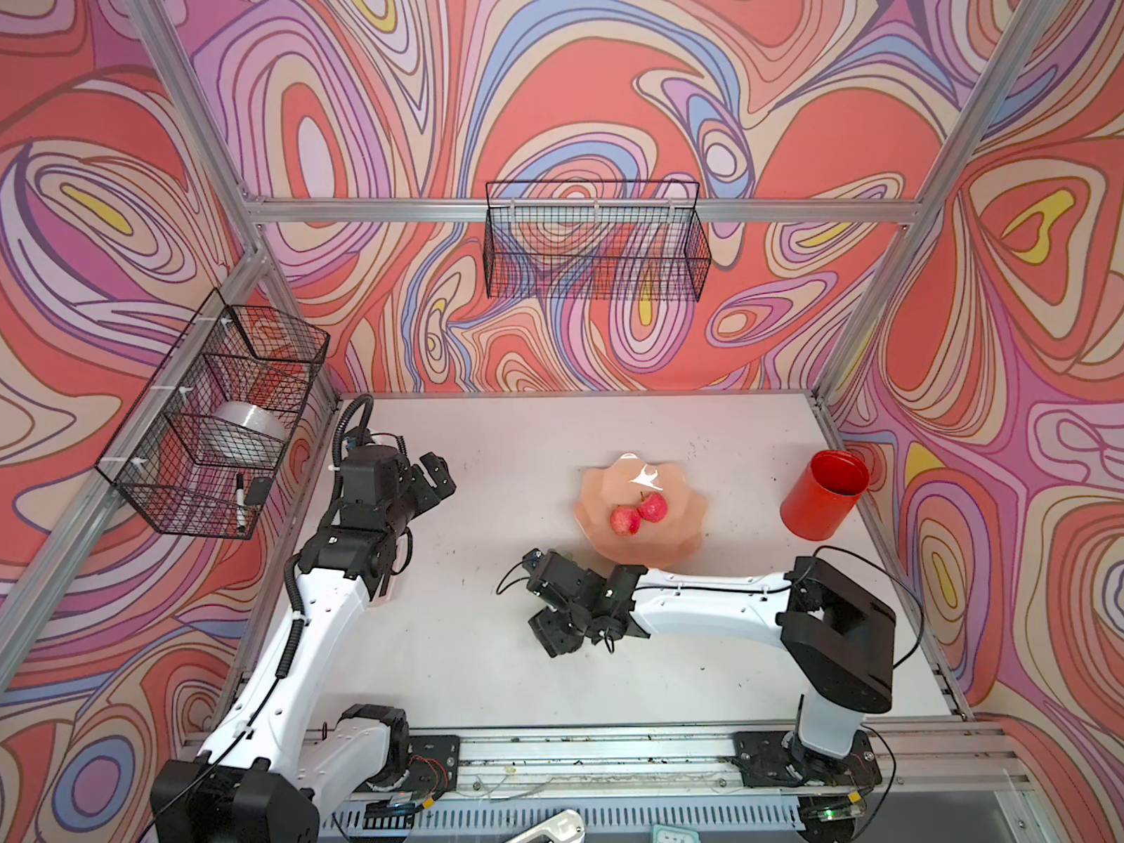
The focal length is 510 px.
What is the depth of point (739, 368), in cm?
123.5
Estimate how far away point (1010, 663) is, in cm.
75.7
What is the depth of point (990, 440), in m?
0.790
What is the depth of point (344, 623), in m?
0.502
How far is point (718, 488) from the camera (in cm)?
106.2
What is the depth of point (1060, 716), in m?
0.691
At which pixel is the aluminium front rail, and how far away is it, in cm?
(936, 758), 77.3 cm
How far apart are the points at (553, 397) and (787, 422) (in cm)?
55.6
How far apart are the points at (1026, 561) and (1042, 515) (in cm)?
7.7
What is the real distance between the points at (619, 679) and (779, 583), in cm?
42.8
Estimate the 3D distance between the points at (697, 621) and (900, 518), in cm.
70.4
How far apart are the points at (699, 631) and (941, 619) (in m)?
0.632
